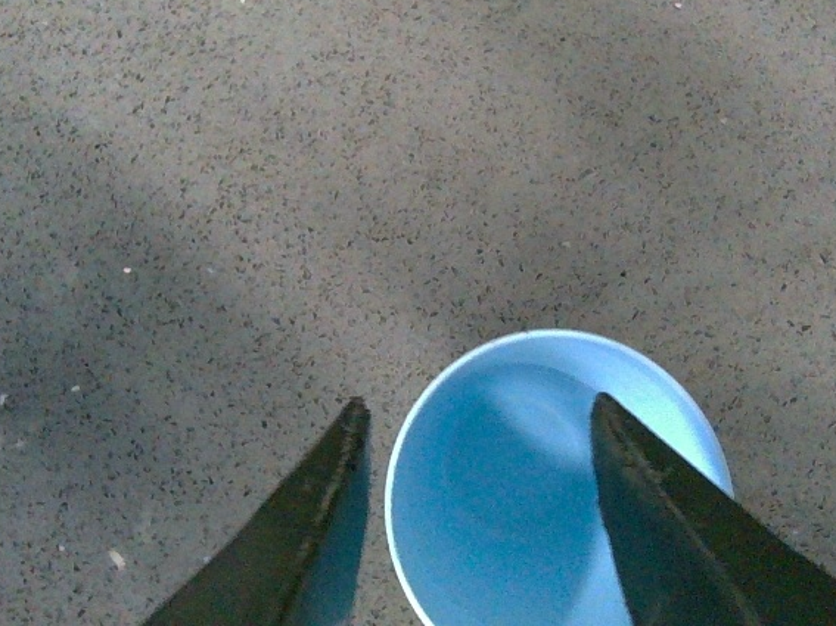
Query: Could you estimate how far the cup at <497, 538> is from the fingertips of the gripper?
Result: 12.2 cm.
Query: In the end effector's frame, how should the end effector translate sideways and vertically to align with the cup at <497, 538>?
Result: Right 1.5 cm, down 10.8 cm.
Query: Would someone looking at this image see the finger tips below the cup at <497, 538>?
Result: No.
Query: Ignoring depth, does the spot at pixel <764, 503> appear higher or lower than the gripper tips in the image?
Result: Lower.
